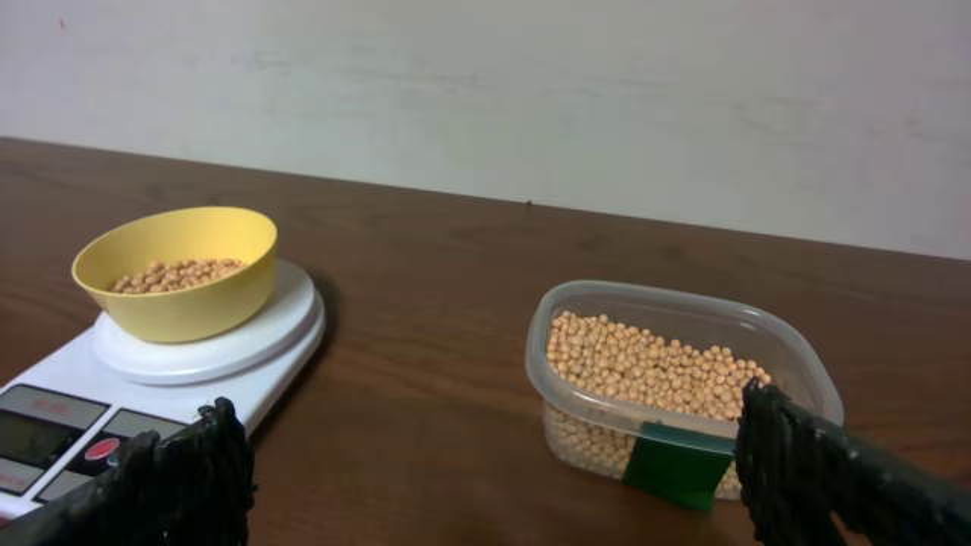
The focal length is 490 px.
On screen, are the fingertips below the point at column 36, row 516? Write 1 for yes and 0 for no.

0

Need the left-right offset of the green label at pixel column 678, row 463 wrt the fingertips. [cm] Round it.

Right: 10 centimeters

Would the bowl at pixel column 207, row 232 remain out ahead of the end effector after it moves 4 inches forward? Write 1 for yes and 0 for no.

1

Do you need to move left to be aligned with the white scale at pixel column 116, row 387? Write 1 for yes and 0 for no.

1

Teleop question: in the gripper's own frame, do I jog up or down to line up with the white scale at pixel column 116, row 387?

Down

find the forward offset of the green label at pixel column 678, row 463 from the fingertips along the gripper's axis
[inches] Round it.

~5 inches

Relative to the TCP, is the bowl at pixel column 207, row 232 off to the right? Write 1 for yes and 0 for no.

0

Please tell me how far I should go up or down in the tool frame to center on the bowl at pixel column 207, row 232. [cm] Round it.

Down: 5 centimeters

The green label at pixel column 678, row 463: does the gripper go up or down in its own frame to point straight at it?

Down

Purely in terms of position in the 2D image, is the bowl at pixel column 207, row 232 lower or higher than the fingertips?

Higher

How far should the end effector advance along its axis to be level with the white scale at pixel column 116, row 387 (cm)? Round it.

~16 centimeters

